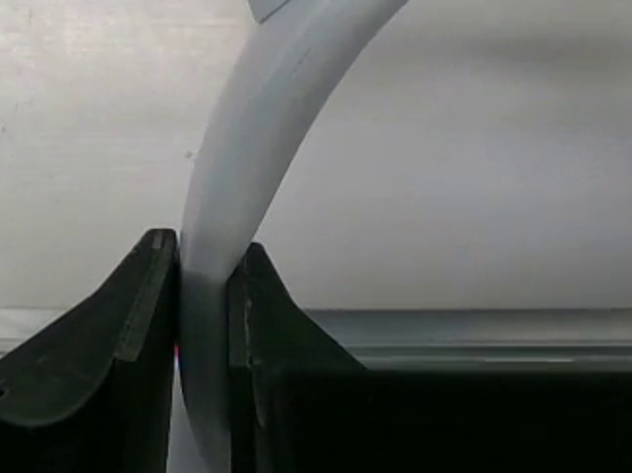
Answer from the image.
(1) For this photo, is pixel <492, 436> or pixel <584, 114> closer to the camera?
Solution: pixel <492, 436>
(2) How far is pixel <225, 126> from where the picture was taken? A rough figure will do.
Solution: 0.13 m
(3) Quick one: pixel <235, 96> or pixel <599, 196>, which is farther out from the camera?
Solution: pixel <599, 196>
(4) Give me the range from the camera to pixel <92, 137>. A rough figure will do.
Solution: 0.40 m
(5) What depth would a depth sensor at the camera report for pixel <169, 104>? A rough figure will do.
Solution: 0.40 m
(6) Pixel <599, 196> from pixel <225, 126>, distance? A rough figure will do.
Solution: 0.34 m
